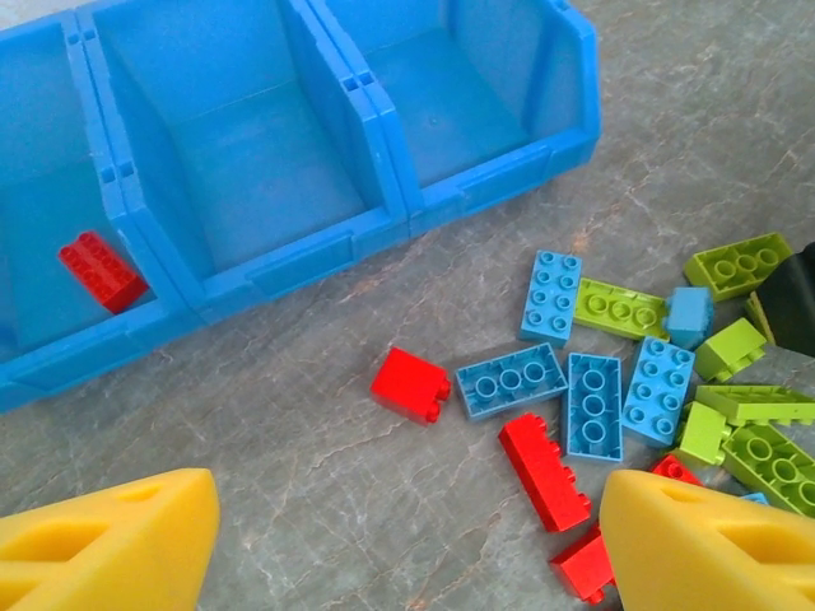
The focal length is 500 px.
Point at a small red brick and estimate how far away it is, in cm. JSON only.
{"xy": [410, 382], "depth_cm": 30.7}
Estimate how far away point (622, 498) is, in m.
0.086
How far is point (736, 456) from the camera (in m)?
0.292
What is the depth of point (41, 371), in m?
0.305
